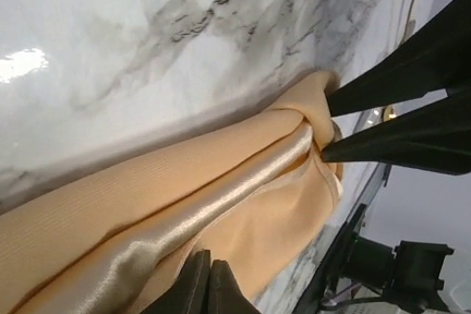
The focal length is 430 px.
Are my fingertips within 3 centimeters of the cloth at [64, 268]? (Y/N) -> N
